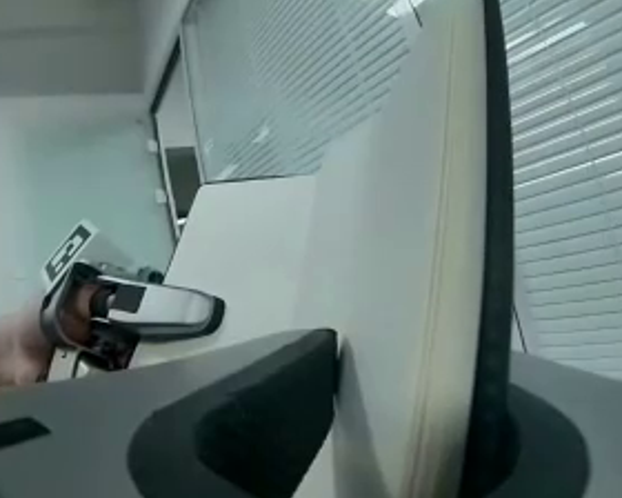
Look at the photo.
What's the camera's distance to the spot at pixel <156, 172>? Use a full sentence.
In camera coordinates, the spot at pixel <156, 172> has a depth of 2.18 m.
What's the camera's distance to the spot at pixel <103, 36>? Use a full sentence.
In camera coordinates, the spot at pixel <103, 36> has a depth of 2.03 m.
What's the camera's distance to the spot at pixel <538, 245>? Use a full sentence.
In camera coordinates, the spot at pixel <538, 245> has a depth of 0.45 m.
